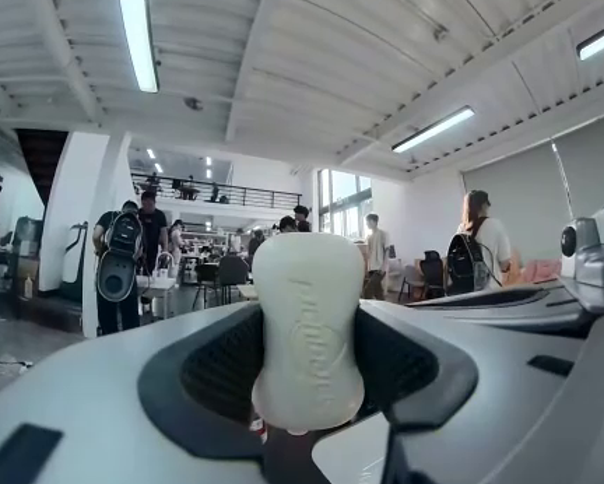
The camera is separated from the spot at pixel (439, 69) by 143 centimetres.
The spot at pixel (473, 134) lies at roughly 242 centimetres from the camera.
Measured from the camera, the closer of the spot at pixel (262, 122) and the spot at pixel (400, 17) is the spot at pixel (400, 17).
